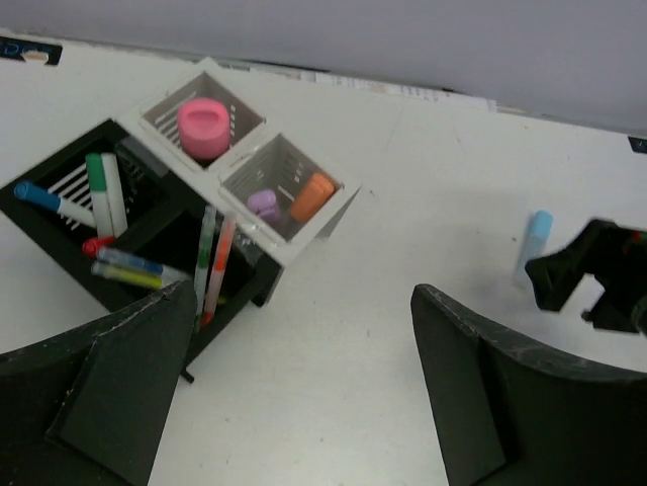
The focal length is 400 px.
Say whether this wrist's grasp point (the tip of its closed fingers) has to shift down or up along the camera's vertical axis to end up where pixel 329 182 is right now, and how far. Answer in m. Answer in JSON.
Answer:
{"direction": "up", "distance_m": 0.072}

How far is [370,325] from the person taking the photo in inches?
17.47

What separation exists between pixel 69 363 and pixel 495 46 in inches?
25.10

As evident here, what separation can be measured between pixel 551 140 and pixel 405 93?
9.70 inches

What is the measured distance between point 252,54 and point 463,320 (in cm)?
55.6

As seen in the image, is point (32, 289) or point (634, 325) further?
point (32, 289)

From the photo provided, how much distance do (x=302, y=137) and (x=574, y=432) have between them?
1.071 feet

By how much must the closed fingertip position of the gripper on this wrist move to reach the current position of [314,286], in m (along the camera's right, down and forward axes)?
(0.004, 0.027, 0.297)

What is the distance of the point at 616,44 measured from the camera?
1.796ft

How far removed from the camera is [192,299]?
0.152 meters

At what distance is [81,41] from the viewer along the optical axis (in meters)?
0.517

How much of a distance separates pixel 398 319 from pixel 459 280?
0.099 m

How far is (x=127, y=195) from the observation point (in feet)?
1.181

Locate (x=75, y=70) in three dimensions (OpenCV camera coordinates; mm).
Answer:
(-293, -214, 477)

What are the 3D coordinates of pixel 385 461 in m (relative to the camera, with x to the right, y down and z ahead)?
(0.070, 0.215, 0.396)

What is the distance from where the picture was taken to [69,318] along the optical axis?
0.378 meters

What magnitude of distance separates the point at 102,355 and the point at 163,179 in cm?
24.8

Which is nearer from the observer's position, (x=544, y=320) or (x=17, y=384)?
(x=17, y=384)

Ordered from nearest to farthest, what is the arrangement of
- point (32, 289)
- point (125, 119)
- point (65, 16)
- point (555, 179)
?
point (125, 119) → point (32, 289) → point (65, 16) → point (555, 179)

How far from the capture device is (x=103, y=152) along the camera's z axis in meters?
0.323

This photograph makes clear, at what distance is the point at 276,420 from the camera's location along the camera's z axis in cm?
38.7

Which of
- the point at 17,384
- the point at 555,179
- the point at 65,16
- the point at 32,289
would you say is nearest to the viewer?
the point at 17,384

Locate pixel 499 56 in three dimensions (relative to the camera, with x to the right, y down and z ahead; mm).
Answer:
(266, -275, 567)

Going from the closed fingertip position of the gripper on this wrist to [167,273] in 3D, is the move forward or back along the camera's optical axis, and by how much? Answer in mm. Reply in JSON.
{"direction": "forward", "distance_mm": 159}

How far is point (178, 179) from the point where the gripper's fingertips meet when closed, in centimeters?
20.7

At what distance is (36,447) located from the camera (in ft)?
0.225
